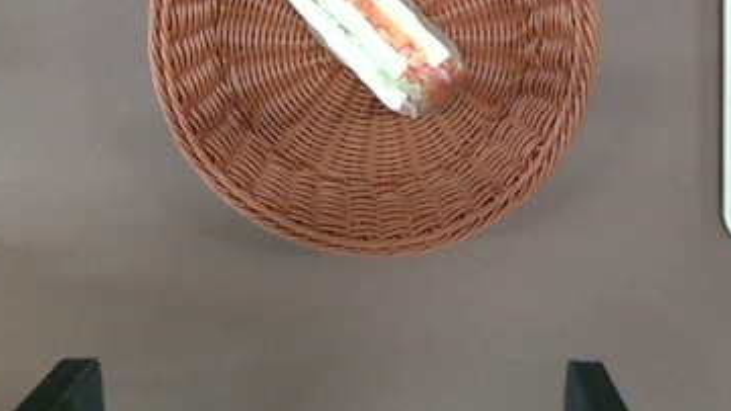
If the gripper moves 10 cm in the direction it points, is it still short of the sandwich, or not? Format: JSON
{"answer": true}
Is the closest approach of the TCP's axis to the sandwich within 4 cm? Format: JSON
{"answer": false}
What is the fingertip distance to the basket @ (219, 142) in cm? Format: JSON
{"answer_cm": 39.8}
